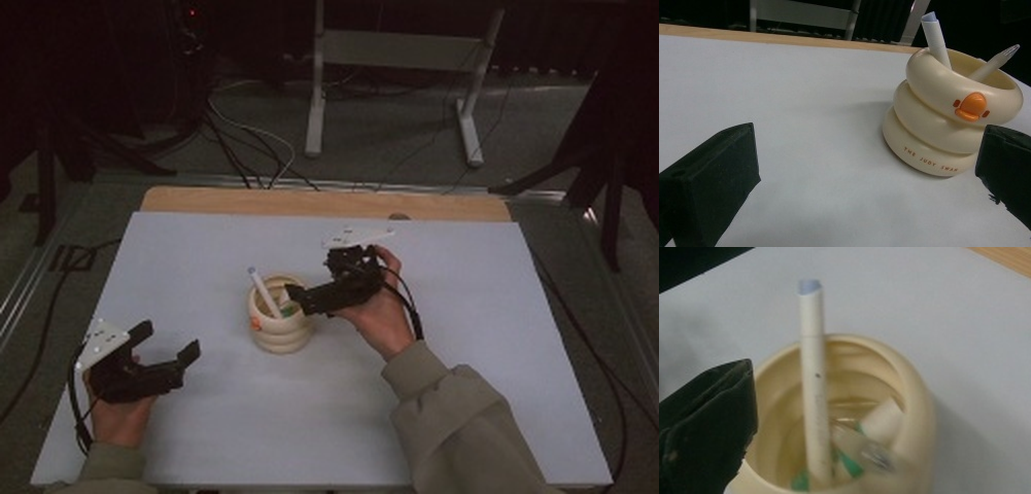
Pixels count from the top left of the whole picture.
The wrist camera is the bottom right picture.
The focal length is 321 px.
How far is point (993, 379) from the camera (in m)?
0.259
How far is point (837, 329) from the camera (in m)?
0.310
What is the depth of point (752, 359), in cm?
29.8
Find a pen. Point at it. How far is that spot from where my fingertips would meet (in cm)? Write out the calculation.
Where the fingertips would meet: at (904, 372), depth ≈ 11.2 cm
Pen: at (814, 391), depth ≈ 16.1 cm
Ahead = object depth − fingertip depth = 16.1 − 11.2 = 4.9 cm
Right of the fingertips ≈ -4.2 cm
Down from the fingertips ≈ 1.2 cm
Straight-line distance = √(ahead² + right² + down²) = √(4.9² + (-4.2)² + 1.2²) = 6.6 cm
